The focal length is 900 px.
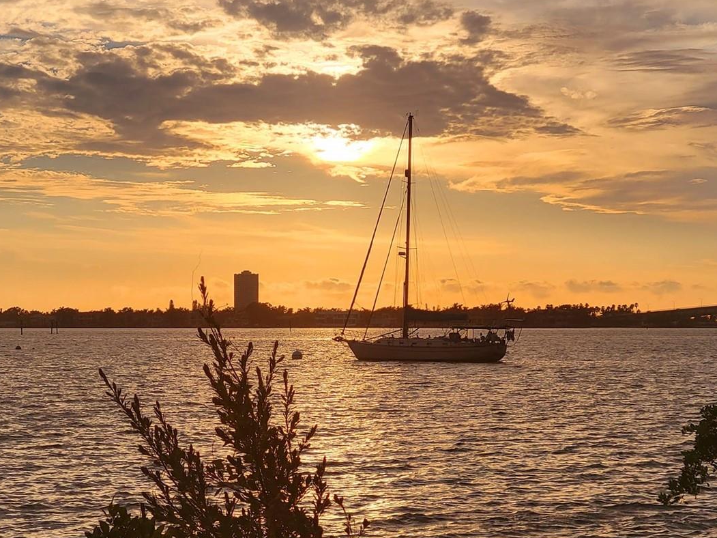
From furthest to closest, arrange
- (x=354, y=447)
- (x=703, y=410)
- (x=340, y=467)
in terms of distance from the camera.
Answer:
(x=354, y=447) → (x=340, y=467) → (x=703, y=410)

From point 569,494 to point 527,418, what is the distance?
3167cm

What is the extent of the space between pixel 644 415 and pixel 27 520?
4983 centimetres

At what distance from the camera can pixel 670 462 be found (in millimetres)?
42735

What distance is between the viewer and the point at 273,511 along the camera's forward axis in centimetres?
628

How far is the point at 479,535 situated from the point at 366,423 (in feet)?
121

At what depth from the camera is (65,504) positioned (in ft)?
108

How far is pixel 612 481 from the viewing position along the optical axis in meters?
36.9

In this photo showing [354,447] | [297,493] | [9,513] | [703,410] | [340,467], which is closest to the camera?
[297,493]

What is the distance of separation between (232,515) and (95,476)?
35.4m

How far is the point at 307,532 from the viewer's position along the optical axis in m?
6.22

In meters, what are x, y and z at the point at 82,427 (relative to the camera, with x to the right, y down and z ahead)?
(-18.75, 10.82, 61.65)

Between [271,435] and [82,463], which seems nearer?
[271,435]

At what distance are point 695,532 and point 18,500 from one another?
945 inches

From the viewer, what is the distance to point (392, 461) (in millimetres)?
44409

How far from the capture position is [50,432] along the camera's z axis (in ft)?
193

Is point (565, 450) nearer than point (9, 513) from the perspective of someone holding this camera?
No

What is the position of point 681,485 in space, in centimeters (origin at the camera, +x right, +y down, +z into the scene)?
(407, 271, 1105)

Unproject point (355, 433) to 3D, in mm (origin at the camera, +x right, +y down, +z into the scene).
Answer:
(-171, 10602, 57750)

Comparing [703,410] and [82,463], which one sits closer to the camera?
[703,410]

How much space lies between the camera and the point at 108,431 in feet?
197

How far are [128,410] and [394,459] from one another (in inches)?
1573

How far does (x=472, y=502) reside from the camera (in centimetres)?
3248
